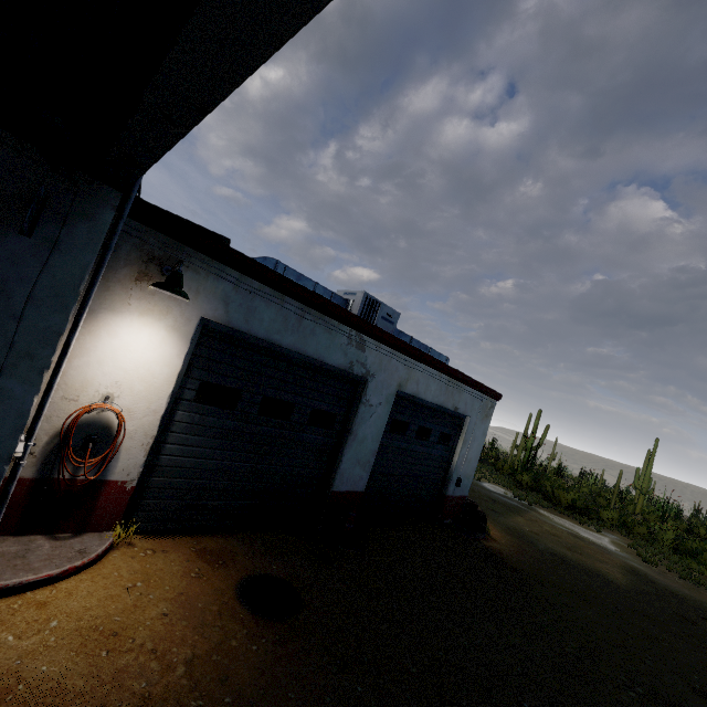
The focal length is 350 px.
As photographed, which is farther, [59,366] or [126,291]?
[126,291]

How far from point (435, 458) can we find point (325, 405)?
15.0 ft

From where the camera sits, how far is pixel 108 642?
3279 millimetres

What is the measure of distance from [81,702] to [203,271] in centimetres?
438

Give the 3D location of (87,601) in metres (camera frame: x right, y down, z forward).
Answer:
(-2.72, 2.53, 3.61)

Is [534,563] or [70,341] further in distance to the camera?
[534,563]

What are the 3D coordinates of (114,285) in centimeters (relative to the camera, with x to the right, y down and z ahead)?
(-285, -81, 421)

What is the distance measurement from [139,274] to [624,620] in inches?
493

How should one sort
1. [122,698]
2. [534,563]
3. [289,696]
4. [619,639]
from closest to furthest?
[122,698], [289,696], [619,639], [534,563]

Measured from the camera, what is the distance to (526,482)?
29.5 metres

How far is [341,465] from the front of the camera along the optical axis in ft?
23.8

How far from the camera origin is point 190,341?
4895 millimetres

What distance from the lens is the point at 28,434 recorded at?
11.4ft

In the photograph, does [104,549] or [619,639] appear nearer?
[104,549]

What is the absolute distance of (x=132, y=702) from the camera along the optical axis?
286 cm

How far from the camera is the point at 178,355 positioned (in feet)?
15.8

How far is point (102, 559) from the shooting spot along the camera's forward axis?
14.0 feet

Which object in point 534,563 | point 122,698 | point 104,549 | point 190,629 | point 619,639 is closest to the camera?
point 122,698

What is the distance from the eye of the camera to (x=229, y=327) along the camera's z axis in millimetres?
5336

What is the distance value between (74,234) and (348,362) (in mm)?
4603

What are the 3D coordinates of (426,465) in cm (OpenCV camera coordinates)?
(201, 307, 967)

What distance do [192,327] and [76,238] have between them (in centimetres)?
182

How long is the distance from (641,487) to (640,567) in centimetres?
3495
